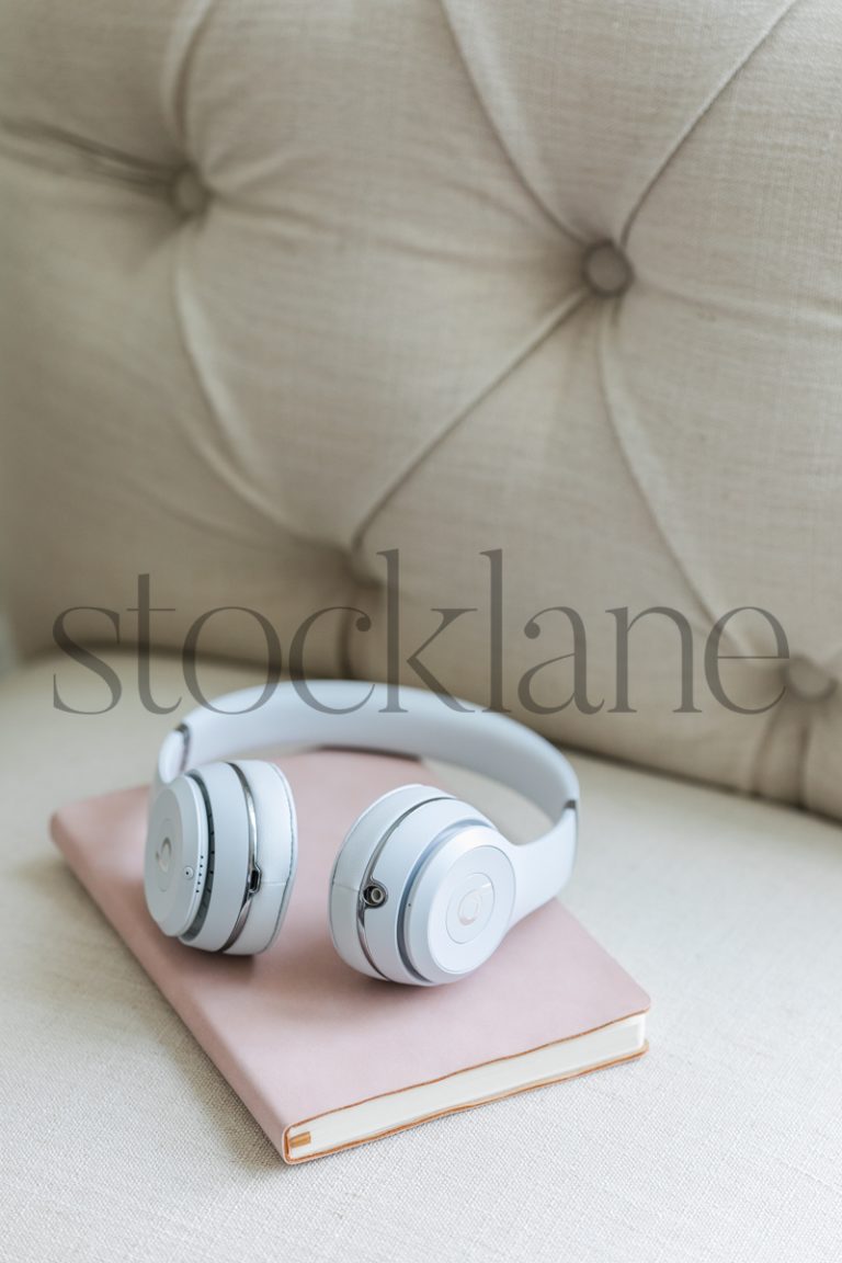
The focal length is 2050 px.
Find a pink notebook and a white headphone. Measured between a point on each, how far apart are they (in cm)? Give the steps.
Pink notebook: at (350, 1019), depth: about 75.0 cm
White headphone: at (386, 857), depth: about 73.2 cm
Gap across the image: about 6.2 cm
Depth gap = 75.0 - 73.2 = 1.8 cm
Straight-line distance = sqrt(gap across the image^2 + depth gap^2) = sqrt(6.2^2 + 1.8^2) = 6.5 cm
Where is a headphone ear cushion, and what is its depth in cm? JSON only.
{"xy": [269, 853], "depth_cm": 74.5}
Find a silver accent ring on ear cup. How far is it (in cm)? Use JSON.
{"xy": [251, 862], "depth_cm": 74.3}
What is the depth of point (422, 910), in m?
0.730
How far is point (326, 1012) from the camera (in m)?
0.753
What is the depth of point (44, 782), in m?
0.920
